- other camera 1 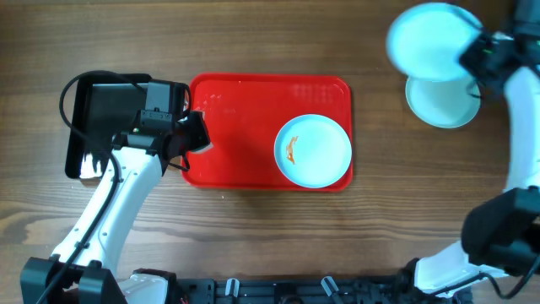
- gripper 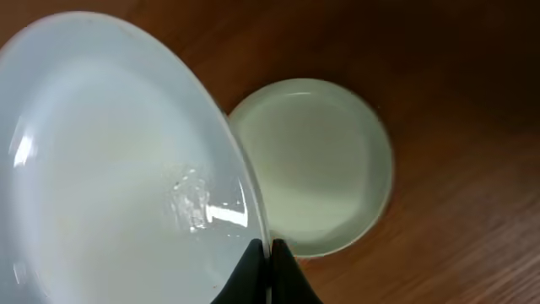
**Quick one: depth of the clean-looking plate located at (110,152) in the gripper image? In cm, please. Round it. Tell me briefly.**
Approximately 14 centimetres.

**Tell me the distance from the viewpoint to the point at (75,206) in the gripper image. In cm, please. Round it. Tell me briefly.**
About 15 centimetres from the camera.

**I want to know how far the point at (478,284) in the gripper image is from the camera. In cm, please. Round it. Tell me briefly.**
Estimated at 26 centimetres.

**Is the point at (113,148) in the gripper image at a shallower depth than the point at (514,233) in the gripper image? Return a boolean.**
True

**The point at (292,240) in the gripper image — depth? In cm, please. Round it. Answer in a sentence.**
Its depth is about 30 centimetres.

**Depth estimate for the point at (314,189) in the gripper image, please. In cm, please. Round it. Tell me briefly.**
Approximately 30 centimetres.

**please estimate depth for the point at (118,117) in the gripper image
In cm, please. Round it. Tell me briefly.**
Around 13 centimetres.

